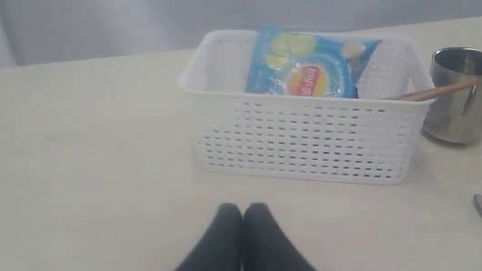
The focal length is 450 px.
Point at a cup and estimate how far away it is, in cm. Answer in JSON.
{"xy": [465, 95], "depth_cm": 41.2}
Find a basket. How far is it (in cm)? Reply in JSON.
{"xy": [301, 141], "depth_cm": 39.4}
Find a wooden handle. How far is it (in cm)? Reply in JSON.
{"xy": [425, 93], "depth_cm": 37.6}
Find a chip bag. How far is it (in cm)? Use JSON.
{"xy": [306, 64], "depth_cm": 45.4}
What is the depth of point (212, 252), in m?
0.088
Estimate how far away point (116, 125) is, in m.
0.515
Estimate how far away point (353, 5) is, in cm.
74.8
